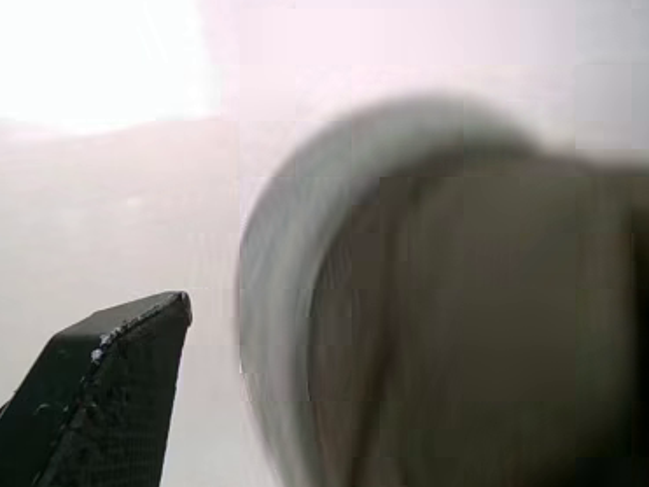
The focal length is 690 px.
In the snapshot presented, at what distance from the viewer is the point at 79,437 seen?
0.066 metres

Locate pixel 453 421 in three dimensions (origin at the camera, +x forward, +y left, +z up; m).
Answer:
(0.081, -0.015, -0.021)

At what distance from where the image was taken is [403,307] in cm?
9.1

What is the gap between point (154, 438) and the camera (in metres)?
0.086

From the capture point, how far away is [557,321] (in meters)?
0.076

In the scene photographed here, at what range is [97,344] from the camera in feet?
0.247

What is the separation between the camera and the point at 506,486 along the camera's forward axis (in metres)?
0.078

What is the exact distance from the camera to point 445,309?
0.083 metres

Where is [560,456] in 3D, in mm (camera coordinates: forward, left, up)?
(77, -27, -24)

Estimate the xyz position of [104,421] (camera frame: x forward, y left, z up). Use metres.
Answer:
(0.071, 0.023, -0.018)

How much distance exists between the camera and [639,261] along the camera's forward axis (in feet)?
0.259

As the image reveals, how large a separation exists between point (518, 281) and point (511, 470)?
0.022m

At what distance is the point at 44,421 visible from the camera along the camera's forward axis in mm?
66
